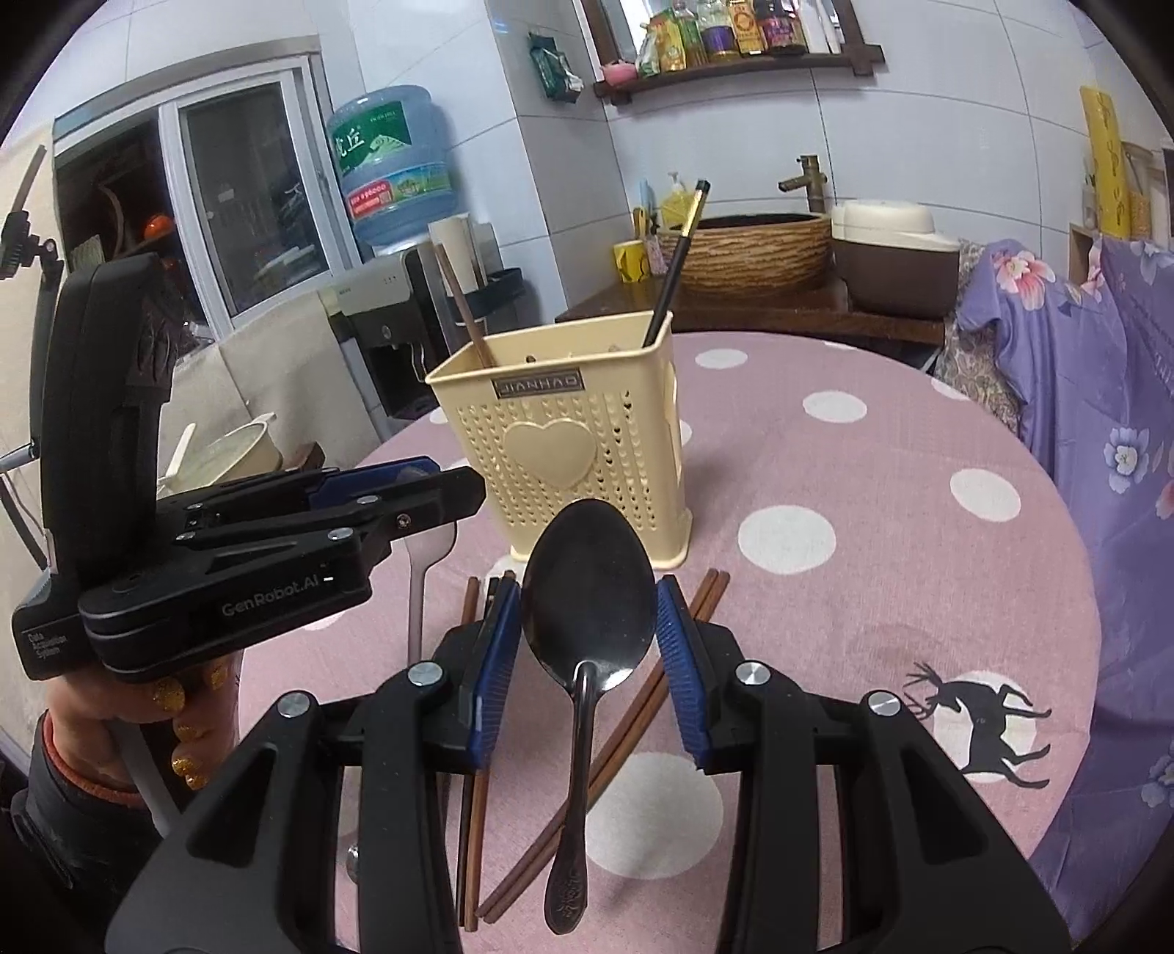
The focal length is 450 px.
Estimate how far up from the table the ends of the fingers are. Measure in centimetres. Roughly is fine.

I'd estimate 13cm.

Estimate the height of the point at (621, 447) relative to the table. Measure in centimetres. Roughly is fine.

Its height is 10cm.

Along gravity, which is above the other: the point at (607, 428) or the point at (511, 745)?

The point at (607, 428) is higher.

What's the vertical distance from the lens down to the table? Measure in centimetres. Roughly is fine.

It's 23cm up.

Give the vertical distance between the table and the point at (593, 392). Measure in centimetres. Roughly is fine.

It's 13cm up.

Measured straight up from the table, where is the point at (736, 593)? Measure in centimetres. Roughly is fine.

Its height is 0cm.

